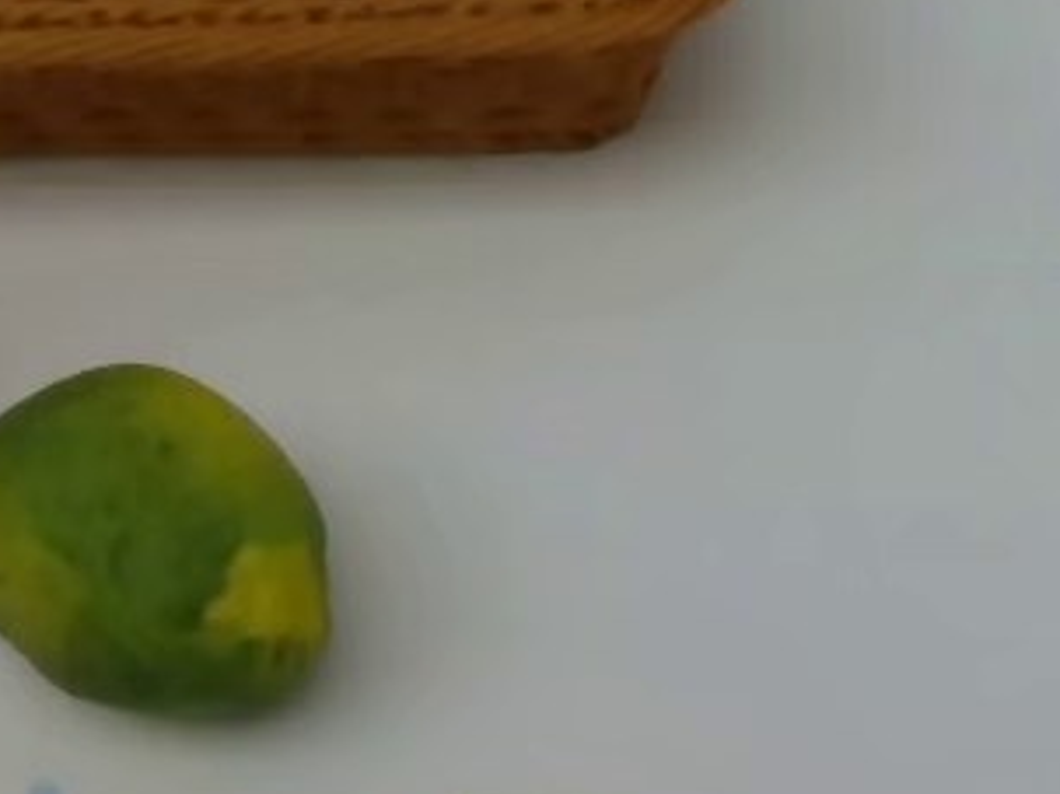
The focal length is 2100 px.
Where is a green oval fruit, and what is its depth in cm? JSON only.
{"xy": [141, 540], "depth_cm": 39.1}
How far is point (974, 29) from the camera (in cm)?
58.3
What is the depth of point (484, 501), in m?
0.469
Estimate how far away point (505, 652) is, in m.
0.442
